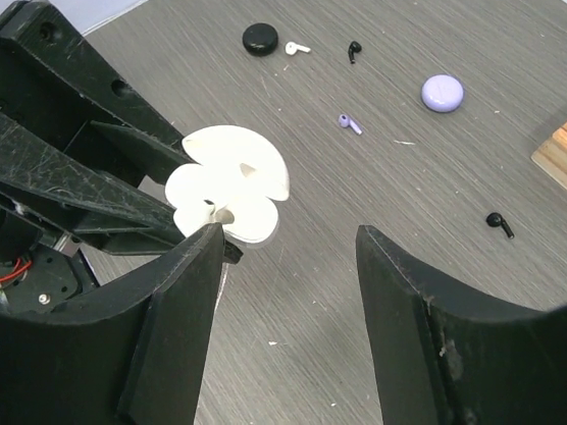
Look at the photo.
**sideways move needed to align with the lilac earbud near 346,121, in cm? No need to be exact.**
right: 6 centimeters

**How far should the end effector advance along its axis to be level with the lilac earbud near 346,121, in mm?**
286 millimeters

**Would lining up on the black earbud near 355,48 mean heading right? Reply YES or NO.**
YES

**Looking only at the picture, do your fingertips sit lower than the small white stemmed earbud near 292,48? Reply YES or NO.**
YES

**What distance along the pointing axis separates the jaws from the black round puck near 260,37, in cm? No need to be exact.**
41 centimeters

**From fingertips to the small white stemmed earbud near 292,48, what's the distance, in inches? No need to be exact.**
17 inches

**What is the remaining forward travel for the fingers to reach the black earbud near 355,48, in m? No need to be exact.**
0.40 meters

